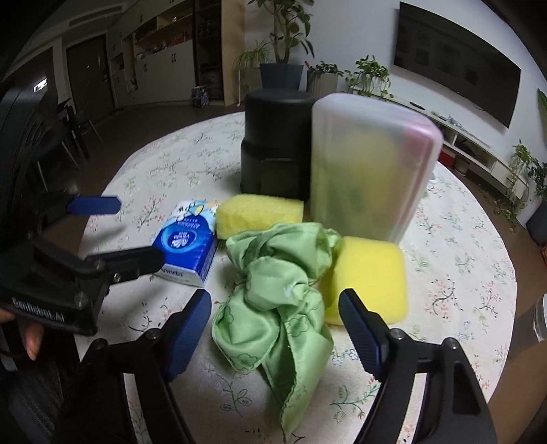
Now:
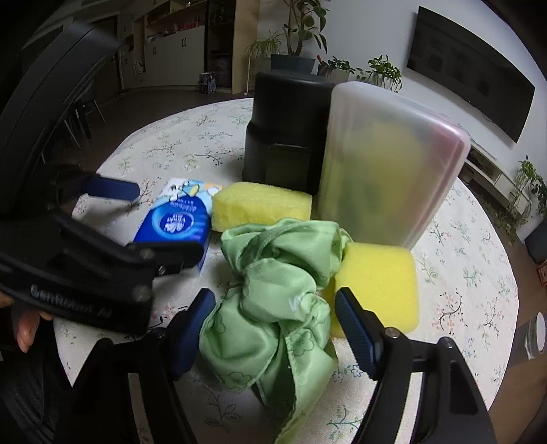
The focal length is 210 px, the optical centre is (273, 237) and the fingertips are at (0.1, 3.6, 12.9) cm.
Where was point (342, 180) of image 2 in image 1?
[328, 186]
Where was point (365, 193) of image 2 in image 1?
[350, 196]
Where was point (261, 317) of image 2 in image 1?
[263, 305]
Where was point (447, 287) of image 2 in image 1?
[438, 275]
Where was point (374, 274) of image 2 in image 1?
[363, 267]
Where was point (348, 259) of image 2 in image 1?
[340, 255]
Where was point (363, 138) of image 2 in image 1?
[343, 147]
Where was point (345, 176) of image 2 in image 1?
[330, 182]
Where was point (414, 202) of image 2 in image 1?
[393, 199]
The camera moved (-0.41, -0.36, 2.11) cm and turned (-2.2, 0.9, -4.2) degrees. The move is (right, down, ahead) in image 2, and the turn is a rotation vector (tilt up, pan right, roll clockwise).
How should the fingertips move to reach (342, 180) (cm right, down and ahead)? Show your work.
In image 1: (328, 186)
Lens distortion: too large to triangulate
Depth by eye ≈ 14.3 cm
Right of the camera ≈ 5.0 cm
Down from the camera ≈ -4.1 cm
From the fingertips = (right, down, depth) − fingertips = (5.0, -4.1, 14.3) − (0.1, 3.6, 12.9) = (4.9, -7.7, 1.4) cm
Is that point where the fingertips would close? no
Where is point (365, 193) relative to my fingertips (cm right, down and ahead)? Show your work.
In image 1: (350, 196)
Lens distortion: too large to triangulate
Depth by eye ≈ 13.6 cm
Right of the camera ≈ 6.5 cm
Down from the camera ≈ -3.1 cm
From the fingertips = (right, down, depth) − fingertips = (6.5, -3.1, 13.6) − (0.1, 3.6, 12.9) = (6.4, -6.7, 0.7) cm
Is that point where the fingertips would close? no
